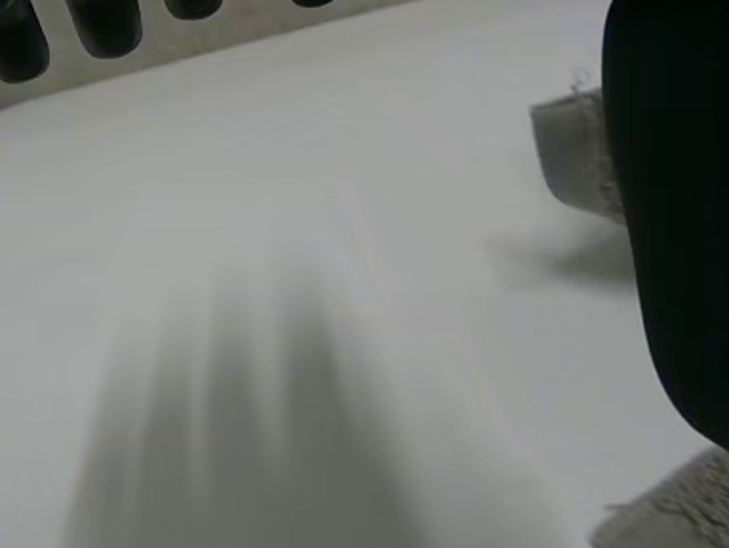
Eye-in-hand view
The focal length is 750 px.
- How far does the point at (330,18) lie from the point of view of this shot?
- The camera is 74.0 cm from the point at (330,18).
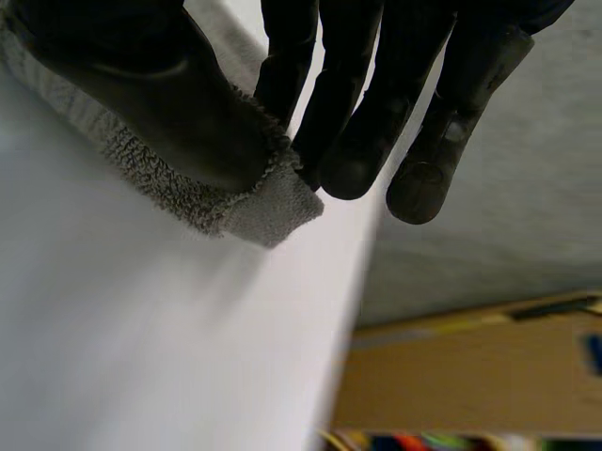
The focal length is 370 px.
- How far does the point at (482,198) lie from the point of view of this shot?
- The camera is 70.9 cm from the point at (482,198).
